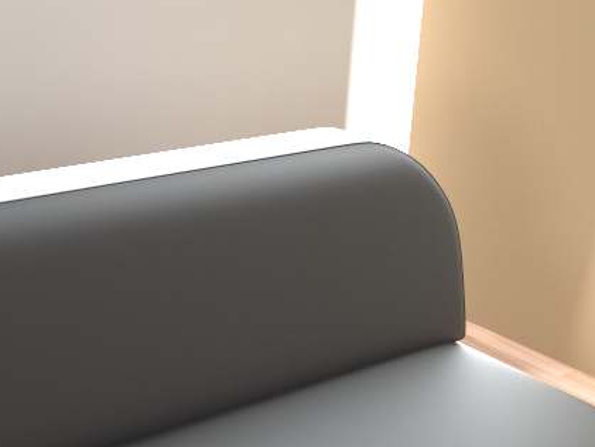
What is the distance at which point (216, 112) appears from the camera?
3428 millimetres

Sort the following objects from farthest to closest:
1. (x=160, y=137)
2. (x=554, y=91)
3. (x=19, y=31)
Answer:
1. (x=554, y=91)
2. (x=160, y=137)
3. (x=19, y=31)

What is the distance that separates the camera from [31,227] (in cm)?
204

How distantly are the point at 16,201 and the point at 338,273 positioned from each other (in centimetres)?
66

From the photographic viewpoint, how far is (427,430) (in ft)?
7.26

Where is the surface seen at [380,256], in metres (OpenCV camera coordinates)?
(0.16, 0.06, 2.49)

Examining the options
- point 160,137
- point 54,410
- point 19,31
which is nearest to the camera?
point 54,410

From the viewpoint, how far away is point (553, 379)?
3612 millimetres

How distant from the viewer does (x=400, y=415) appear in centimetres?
226

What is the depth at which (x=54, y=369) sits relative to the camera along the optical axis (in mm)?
1986

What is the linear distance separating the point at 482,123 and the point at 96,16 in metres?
1.29

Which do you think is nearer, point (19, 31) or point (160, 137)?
point (19, 31)

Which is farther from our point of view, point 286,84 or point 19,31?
point 286,84

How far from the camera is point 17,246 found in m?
2.00

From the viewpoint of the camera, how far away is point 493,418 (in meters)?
2.28

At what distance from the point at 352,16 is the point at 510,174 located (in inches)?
25.9

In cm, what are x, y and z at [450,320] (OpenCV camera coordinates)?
(31, 19, 260)

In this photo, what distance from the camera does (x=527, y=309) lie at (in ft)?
12.4

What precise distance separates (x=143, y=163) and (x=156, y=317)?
0.34 meters

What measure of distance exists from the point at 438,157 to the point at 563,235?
1.60 feet

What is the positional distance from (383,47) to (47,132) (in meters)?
1.20

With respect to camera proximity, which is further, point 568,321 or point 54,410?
point 568,321

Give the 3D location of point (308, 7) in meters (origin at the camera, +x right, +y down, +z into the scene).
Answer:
(0.03, -0.62, 3.55)
